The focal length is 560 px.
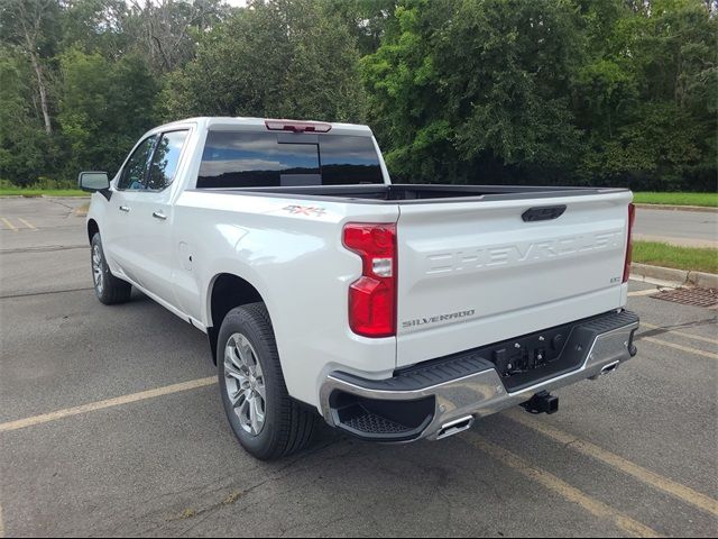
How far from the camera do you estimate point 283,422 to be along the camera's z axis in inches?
115

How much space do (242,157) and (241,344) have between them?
1729mm

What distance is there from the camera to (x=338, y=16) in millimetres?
16266

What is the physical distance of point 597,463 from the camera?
3148mm

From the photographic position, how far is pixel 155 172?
15.5ft

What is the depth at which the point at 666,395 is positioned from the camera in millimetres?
4035

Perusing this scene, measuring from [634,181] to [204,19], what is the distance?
119ft

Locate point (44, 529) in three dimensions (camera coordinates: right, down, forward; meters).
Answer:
(-1.44, 1.19, 2.59)

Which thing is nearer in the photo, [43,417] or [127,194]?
[43,417]

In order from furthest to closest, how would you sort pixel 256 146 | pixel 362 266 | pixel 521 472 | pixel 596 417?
pixel 256 146 → pixel 596 417 → pixel 521 472 → pixel 362 266

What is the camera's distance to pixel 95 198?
6.38m

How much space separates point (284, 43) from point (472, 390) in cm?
1372

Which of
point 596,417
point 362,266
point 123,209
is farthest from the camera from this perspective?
point 123,209

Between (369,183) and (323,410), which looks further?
(369,183)

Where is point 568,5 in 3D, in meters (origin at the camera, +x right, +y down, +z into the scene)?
(10.25, -12.94, 27.64)

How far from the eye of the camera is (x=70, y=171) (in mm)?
44812

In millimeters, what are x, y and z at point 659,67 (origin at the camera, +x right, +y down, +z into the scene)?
(17754, -11913, 33375)

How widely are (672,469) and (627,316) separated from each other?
34.3 inches

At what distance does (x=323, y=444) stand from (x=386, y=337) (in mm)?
1277

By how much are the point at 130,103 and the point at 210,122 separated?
46324 millimetres

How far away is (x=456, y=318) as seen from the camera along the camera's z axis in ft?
8.52

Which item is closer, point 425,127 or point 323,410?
point 323,410

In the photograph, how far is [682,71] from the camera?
104ft
